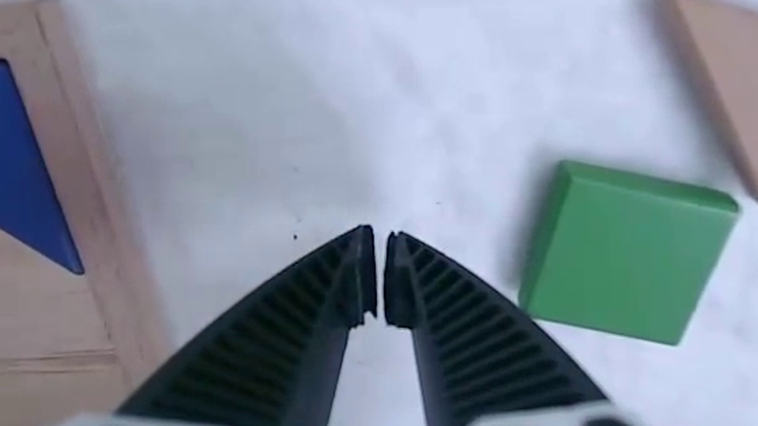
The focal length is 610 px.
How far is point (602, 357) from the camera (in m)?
0.148
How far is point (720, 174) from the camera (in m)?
0.128
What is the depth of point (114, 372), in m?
0.154
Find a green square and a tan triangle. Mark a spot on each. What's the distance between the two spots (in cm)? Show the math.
Green square: pixel (626, 250), depth ~ 12.6 cm
Tan triangle: pixel (753, 77), depth ~ 11.4 cm
Gap in the image plane ~ 3.9 cm
Depth gap = 12.6 - 11.4 = 1.2 cm
Total distance = sqrt(gap in the image plane**2 + depth gap**2) = sqrt(3.9**2 + 1.2**2) = 4.1 cm
